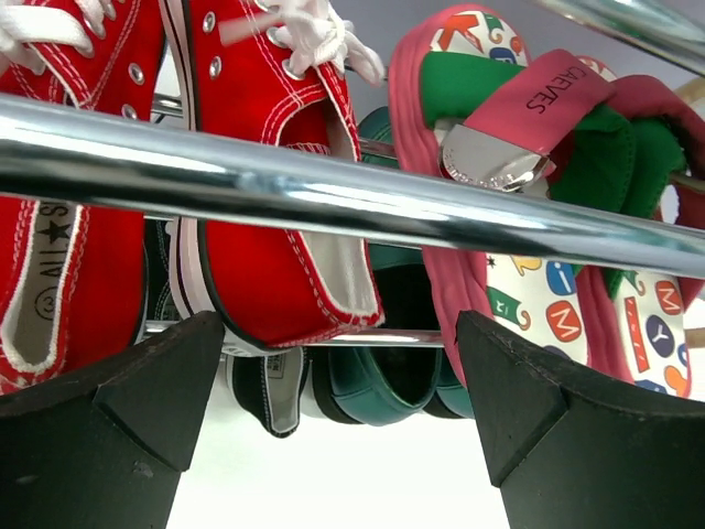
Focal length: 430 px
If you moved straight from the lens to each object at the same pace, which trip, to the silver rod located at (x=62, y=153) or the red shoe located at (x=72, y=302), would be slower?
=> the red shoe
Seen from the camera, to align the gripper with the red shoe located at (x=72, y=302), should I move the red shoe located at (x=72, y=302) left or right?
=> right
